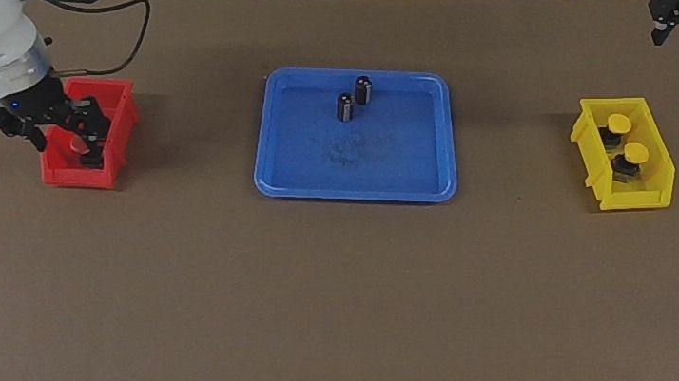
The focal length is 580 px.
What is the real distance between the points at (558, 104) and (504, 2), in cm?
27.4
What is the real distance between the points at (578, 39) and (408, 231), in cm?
55.5
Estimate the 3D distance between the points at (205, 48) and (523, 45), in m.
0.631
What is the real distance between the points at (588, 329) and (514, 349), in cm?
11.6
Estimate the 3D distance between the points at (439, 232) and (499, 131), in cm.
23.1
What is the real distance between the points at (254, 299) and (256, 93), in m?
0.382
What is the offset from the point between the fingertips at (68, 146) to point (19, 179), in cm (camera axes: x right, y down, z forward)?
-13.6, 6.2, 11.4
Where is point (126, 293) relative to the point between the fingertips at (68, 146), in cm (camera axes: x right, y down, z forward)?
8.0, 22.0, 1.4
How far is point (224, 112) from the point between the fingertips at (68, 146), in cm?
28.3
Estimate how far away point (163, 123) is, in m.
1.046
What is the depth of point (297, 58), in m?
1.141
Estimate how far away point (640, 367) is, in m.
0.821
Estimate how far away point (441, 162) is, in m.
0.997
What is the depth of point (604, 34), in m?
1.188
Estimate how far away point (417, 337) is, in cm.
84.1
